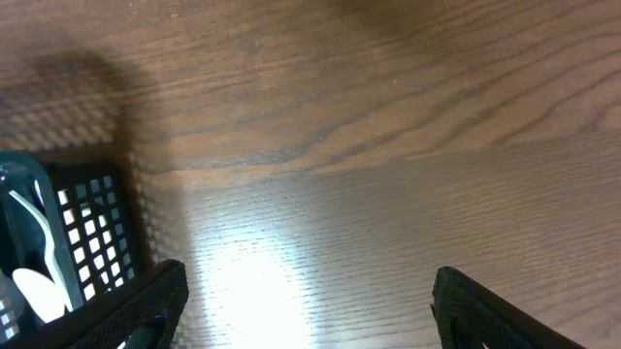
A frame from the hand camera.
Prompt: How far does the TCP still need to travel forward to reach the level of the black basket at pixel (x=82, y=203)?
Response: About 9.9 cm

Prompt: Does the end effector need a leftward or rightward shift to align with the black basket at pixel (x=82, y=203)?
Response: Left

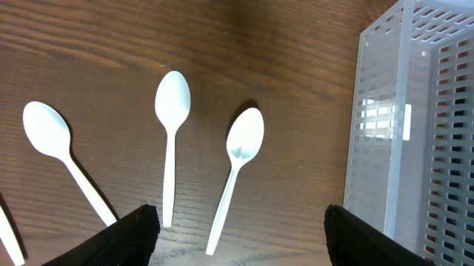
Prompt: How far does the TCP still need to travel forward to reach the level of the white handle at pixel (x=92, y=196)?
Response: About 12.5 cm

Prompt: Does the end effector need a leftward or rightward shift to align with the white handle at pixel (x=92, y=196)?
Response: Left

